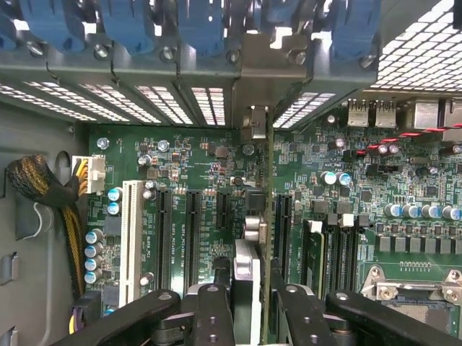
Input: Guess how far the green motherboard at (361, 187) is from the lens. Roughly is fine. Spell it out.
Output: twenty centimetres
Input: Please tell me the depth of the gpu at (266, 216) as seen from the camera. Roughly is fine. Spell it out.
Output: thirteen centimetres
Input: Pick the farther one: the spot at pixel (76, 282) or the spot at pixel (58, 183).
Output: the spot at pixel (76, 282)
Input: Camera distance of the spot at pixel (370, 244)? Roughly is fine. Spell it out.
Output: twenty centimetres
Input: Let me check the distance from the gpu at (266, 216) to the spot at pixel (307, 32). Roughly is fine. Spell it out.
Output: eight centimetres
